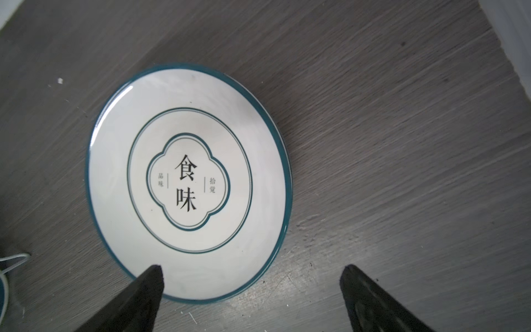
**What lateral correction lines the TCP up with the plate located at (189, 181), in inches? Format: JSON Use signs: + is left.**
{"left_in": 2.7}

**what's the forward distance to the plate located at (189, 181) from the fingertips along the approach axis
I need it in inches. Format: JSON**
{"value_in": 3.8}

